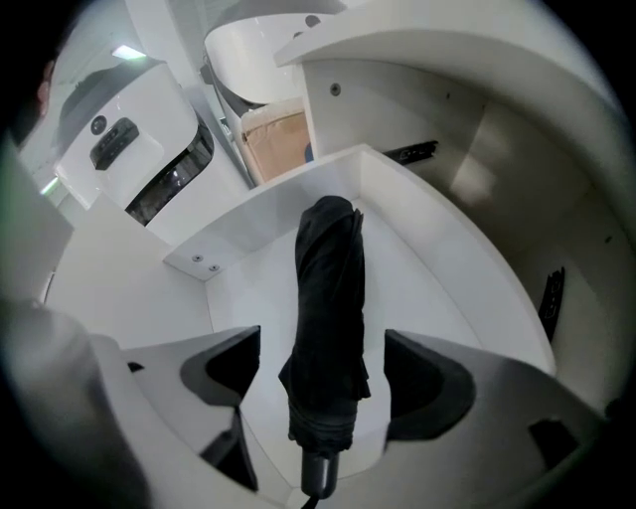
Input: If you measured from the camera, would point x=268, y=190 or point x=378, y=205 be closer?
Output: point x=268, y=190
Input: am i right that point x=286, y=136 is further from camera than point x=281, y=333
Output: yep
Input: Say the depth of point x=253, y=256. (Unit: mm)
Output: 205 mm
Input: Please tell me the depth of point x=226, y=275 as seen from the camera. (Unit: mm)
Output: 197 mm
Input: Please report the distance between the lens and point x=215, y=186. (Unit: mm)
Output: 430 mm
